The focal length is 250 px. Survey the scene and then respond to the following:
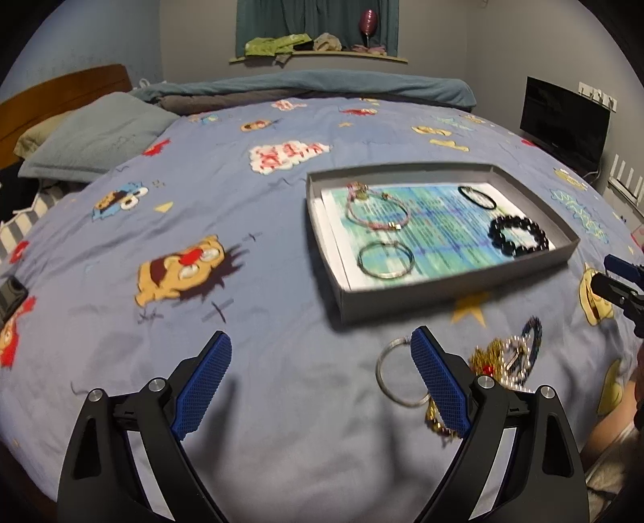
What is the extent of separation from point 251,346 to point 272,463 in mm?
77

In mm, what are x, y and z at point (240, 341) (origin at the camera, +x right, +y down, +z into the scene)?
(-54, 50, 153)

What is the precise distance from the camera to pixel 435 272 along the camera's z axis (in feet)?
0.64

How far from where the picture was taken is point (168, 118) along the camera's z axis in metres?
0.77

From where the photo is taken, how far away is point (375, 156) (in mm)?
396

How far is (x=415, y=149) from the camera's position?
0.43 m

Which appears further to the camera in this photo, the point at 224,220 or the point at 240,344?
the point at 224,220

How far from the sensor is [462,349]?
156 mm

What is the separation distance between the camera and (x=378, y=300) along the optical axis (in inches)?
6.09

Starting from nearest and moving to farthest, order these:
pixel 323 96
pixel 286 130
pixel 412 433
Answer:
1. pixel 412 433
2. pixel 286 130
3. pixel 323 96

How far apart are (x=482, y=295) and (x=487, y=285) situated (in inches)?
0.46

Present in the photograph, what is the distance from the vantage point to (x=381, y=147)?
0.43 m

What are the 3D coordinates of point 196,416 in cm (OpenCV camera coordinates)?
(-4.4, 5.2, 6.7)

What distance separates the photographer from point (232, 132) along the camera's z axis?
1.852 feet

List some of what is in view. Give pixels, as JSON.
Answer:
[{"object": "pink cord bracelet", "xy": [376, 207]}, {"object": "silver bangle", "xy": [385, 260]}, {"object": "silver ring", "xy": [397, 374]}]

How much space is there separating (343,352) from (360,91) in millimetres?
1214

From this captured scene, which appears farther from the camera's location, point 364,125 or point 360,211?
point 364,125

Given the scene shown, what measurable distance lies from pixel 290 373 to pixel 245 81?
49.00 inches
